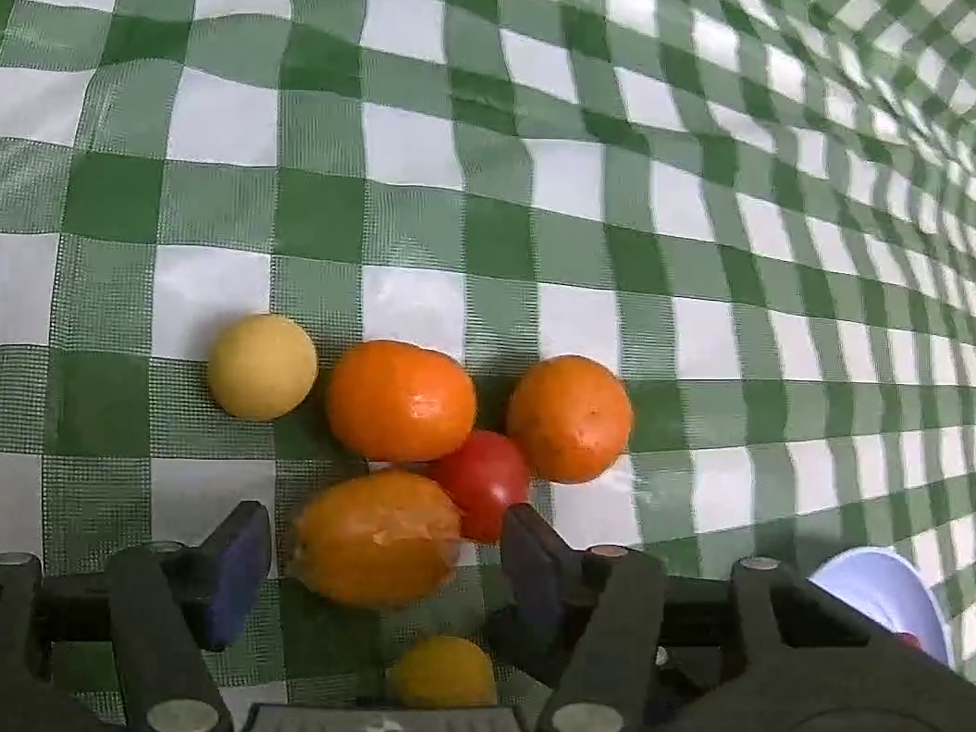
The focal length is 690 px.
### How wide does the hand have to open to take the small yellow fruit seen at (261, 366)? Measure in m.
0.027 m

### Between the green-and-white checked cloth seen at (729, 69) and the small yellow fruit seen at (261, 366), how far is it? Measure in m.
0.304 m

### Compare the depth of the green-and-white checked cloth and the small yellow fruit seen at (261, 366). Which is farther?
the green-and-white checked cloth

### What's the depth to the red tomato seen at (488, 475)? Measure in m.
0.181 m

